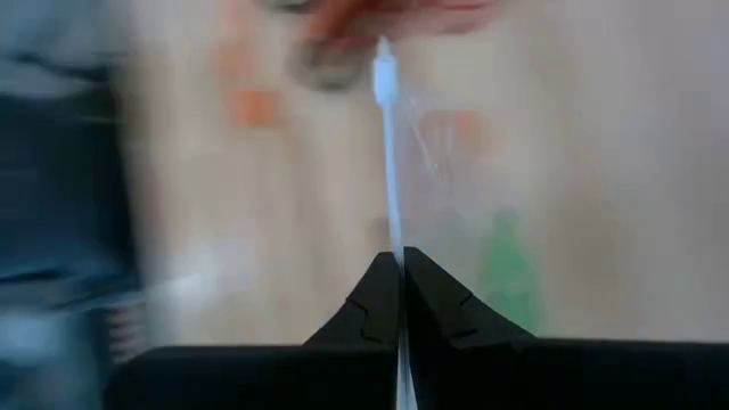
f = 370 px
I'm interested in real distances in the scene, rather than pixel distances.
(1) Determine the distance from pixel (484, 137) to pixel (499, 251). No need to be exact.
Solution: around 8 cm
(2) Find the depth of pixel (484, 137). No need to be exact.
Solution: around 25 cm
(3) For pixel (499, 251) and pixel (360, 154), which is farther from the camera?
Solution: pixel (360, 154)
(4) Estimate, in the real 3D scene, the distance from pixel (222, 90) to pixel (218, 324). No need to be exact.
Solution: around 23 cm
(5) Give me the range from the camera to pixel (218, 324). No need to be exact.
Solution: around 36 cm
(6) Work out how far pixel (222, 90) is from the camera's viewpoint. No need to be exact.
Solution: around 37 cm
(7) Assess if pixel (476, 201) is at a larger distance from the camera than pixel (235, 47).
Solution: no
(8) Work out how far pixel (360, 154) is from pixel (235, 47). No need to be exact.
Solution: around 18 cm
